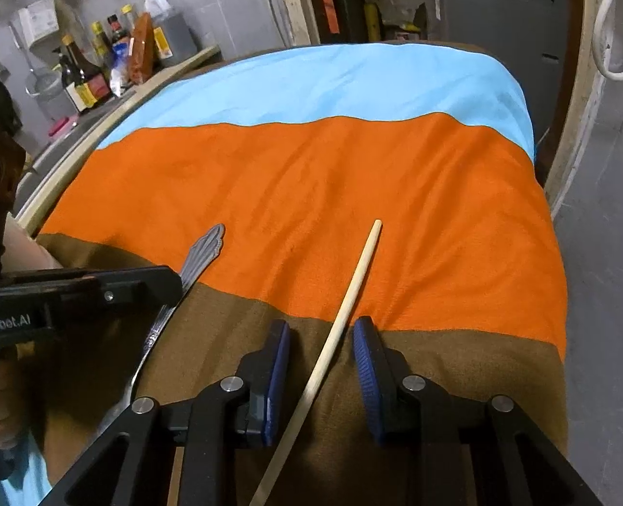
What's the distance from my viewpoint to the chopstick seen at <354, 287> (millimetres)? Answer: Close to 129 millimetres.
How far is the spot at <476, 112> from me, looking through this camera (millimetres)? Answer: Estimated at 185 millimetres.
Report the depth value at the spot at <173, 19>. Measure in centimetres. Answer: 49.3 centimetres, roughly.
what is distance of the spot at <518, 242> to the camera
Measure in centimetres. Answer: The depth is 12.5 centimetres.
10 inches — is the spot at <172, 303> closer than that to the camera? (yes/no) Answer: yes
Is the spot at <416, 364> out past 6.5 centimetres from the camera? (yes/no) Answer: yes
